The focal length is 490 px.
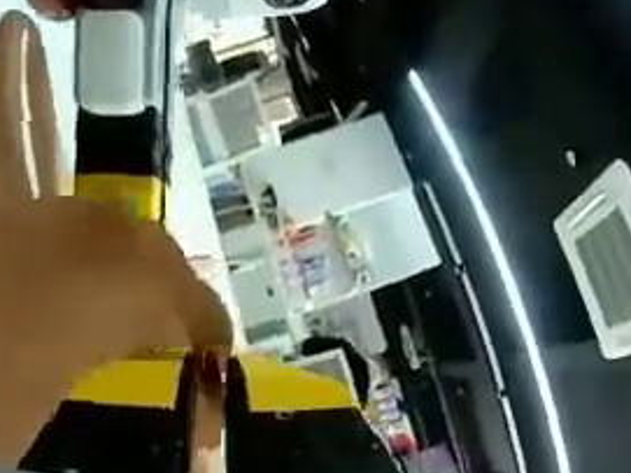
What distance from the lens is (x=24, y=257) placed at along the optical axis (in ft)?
0.390

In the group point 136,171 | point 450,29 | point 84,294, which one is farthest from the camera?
point 450,29

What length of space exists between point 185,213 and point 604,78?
87.47 inches

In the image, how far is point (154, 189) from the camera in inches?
5.86

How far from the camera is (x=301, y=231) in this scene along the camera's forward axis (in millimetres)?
4058

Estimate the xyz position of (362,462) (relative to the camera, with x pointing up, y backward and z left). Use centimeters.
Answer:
(-3.7, -7.4, -0.9)

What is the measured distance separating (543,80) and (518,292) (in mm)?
1723

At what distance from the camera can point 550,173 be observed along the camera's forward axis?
2853 mm

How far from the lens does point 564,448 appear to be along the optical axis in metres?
3.373

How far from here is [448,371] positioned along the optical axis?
5438 mm

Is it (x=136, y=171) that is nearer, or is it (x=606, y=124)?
(x=136, y=171)

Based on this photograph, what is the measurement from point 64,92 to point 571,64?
8.540 ft

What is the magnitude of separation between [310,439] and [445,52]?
3848mm

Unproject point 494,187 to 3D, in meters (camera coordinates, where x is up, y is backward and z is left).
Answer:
(0.309, -3.574, -1.373)

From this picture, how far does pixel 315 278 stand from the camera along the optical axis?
396.2cm

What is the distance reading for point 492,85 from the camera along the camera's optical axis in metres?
3.132

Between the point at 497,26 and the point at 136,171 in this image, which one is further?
the point at 497,26

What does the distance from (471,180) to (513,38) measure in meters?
1.376

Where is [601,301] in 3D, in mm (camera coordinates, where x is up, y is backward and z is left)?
(-446, -2398, -1599)

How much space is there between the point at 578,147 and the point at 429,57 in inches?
67.43

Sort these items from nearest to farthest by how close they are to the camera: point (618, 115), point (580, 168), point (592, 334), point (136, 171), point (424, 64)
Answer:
point (136, 171) < point (618, 115) < point (580, 168) < point (592, 334) < point (424, 64)

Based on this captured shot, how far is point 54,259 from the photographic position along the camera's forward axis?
0.121 meters

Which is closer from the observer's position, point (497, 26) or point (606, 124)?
point (606, 124)
